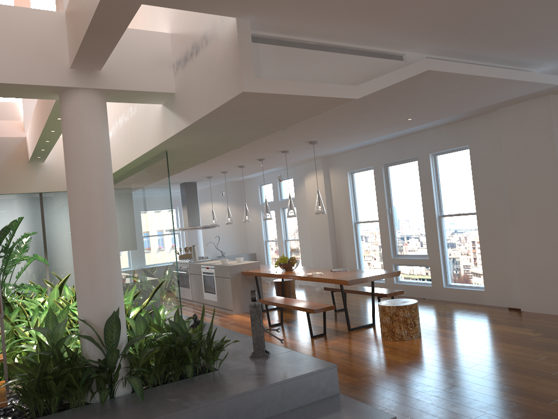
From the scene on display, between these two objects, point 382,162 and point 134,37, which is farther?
point 382,162

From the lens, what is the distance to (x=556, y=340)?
4.95 meters

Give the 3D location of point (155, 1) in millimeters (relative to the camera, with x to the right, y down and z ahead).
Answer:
(-653, -1097, 2558)

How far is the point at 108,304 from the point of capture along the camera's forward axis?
345 cm

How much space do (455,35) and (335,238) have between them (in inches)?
263

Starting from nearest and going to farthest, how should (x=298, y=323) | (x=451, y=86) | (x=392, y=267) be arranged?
(x=451, y=86) → (x=298, y=323) → (x=392, y=267)

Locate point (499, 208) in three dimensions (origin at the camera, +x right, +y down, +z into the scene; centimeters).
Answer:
(306, -1, 671)

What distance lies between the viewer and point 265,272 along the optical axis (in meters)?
7.77

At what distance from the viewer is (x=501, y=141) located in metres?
6.61

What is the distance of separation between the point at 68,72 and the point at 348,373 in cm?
349

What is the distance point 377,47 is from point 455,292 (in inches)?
196

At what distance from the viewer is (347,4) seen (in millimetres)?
2815

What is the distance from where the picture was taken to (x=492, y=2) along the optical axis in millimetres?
2994

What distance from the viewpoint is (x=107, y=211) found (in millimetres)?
3509

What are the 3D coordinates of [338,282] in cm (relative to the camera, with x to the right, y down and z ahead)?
(74, 92, 603)

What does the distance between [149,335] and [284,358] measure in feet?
3.78

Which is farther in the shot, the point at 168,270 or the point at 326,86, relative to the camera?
the point at 168,270

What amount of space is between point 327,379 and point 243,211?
32.3 ft

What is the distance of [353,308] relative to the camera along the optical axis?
25.3 ft

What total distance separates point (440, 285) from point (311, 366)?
4642 mm

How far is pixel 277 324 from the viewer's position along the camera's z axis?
23.0 feet

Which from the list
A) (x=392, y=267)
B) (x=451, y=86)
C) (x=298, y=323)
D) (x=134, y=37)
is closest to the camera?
(x=134, y=37)

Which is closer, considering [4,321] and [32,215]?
[4,321]
